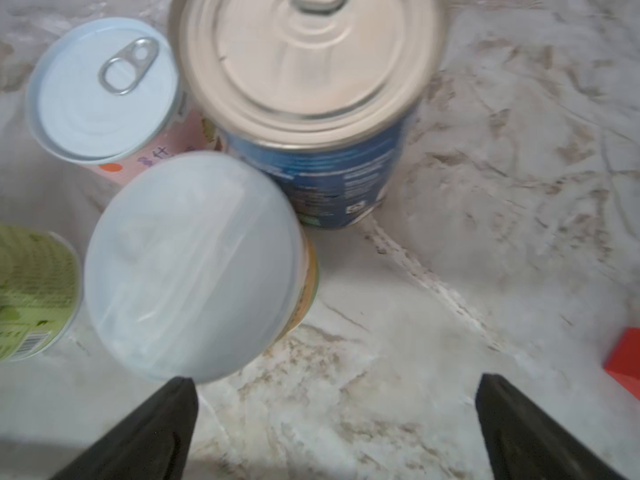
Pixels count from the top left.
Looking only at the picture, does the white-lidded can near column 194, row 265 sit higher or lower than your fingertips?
higher
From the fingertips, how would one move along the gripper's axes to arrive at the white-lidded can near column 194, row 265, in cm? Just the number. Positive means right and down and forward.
[-4.9, -3.0, 2.1]
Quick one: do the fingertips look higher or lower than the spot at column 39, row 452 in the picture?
higher
